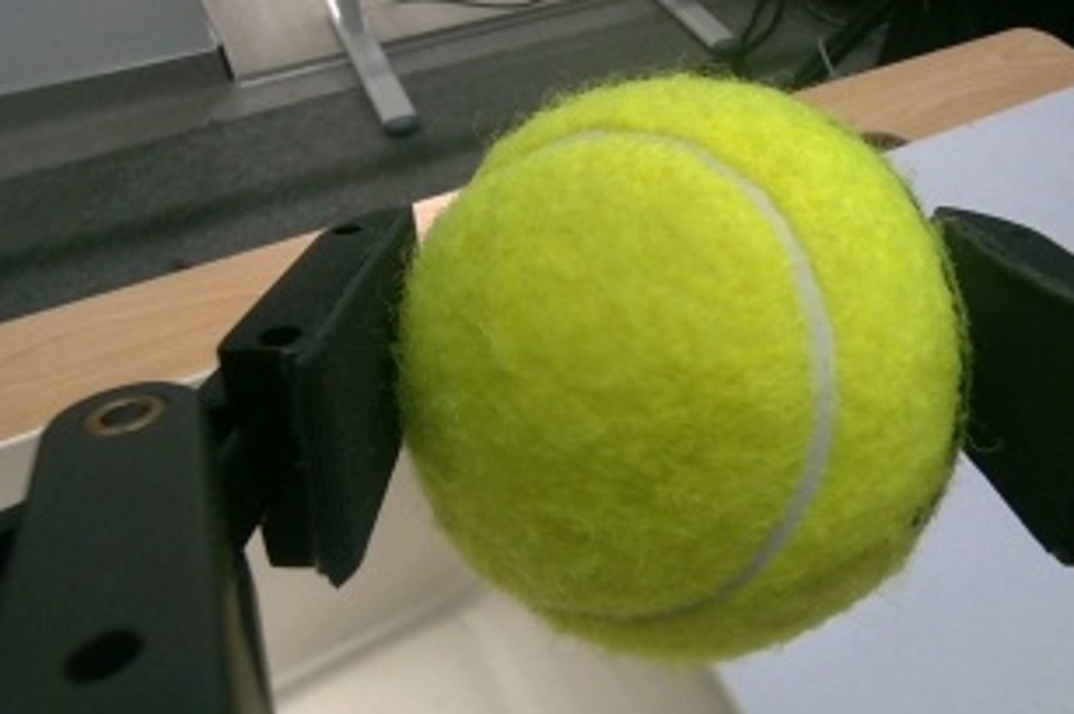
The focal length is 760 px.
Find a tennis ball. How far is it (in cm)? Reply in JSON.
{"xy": [680, 348], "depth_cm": 7.4}
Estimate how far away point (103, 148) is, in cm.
146.6
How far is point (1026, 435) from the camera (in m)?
0.09
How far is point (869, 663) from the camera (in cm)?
28.5
